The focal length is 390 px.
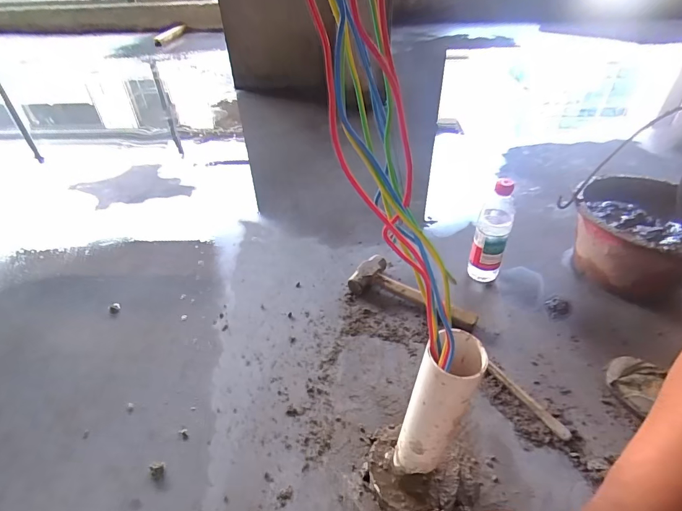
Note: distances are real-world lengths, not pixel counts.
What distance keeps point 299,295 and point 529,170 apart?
2.755ft

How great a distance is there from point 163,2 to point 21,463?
83.58 inches

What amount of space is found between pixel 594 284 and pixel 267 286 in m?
0.681

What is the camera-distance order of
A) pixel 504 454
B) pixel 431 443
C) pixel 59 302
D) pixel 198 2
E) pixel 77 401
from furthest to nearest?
pixel 198 2 → pixel 59 302 → pixel 77 401 → pixel 504 454 → pixel 431 443

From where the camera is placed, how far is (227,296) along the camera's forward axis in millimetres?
809

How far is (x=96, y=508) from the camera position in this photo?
50.9 centimetres

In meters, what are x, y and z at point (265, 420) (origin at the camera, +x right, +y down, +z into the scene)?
(-0.116, 0.256, 0.596)

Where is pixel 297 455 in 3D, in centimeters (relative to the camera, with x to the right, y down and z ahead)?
(-6.3, 28.8, 55.3)

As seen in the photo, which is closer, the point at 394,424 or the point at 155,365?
the point at 394,424

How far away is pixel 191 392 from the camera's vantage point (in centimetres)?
64.2

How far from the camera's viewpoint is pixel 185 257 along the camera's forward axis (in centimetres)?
90.2

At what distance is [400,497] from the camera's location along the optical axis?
18.35 inches

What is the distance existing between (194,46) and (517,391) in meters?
2.635

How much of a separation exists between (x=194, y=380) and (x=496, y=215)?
634mm

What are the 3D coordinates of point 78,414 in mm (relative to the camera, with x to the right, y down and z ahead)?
(-420, 255, 616)

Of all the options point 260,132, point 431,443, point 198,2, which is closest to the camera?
point 431,443

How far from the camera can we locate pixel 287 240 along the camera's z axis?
958mm

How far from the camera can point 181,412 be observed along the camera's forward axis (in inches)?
24.20

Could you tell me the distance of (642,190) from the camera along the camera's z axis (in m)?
0.810

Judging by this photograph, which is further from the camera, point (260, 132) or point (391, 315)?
point (260, 132)

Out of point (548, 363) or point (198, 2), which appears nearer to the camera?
point (548, 363)

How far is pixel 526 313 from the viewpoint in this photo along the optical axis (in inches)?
29.36

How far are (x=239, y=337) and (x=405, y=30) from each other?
7.256 ft
